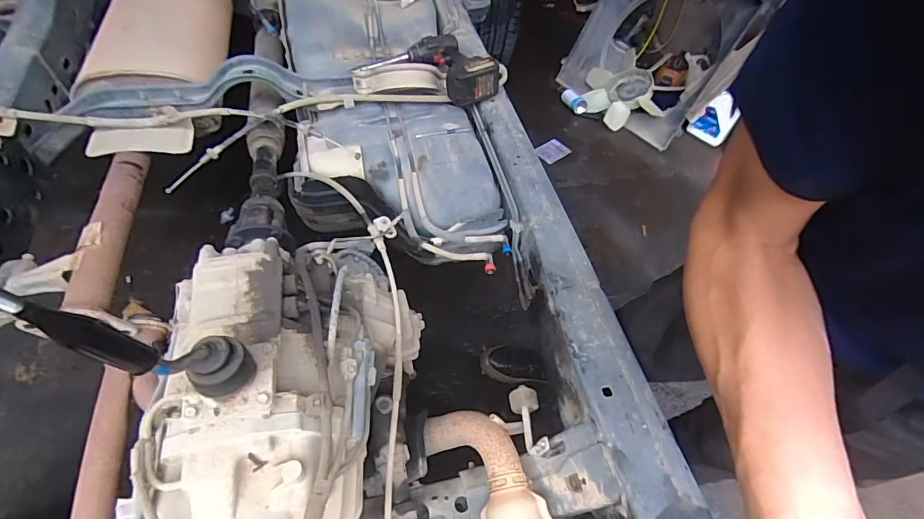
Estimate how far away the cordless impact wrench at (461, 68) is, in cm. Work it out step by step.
Edges: (427, 36), (489, 99)
Physical size across the view ≈ 21.3 cm
Apparent size = √((489 - 427)² + (99 - 36)²) = 88 px
Focal length ≈ 440 px
Distance from the camera = focal length · physical size / apparent size = 440 · 21.3 / 88 = 106.5 cm
